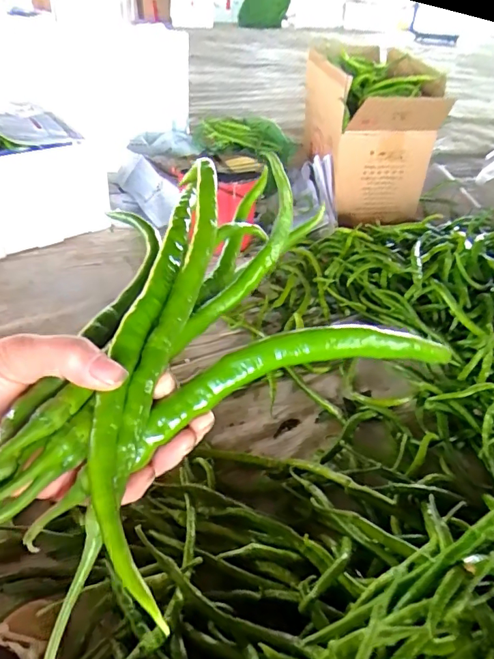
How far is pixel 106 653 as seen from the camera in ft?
1.724

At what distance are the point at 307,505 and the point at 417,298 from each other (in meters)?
0.584

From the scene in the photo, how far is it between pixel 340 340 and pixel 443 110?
1.384 meters

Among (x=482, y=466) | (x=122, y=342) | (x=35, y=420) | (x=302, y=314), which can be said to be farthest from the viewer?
(x=302, y=314)

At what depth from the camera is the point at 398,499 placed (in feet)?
2.288

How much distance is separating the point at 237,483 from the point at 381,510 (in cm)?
21.6

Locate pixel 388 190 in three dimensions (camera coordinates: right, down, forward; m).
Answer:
(0.448, -0.439, 1.534)

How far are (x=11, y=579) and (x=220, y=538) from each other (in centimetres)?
27.6

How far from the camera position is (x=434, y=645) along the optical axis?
1.597 ft

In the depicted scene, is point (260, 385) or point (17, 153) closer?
point (260, 385)

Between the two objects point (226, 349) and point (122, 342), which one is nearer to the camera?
point (122, 342)

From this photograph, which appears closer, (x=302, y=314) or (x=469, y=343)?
(x=469, y=343)

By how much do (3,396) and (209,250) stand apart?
135 millimetres

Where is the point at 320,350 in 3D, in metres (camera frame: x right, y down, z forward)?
(0.039, 0.012, 0.261)

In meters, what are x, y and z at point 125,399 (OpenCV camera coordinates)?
(-0.058, 0.033, 0.231)

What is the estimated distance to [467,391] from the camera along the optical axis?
85.2 cm

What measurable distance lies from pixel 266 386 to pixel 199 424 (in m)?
0.696

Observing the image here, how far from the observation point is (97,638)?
544 mm

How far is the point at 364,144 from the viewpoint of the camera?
1.413 meters

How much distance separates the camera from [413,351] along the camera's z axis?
0.950 feet

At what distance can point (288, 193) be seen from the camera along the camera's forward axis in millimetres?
312

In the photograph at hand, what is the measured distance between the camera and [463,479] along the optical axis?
776mm

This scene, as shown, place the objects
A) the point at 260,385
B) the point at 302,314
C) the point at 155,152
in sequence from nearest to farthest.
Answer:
1. the point at 260,385
2. the point at 302,314
3. the point at 155,152
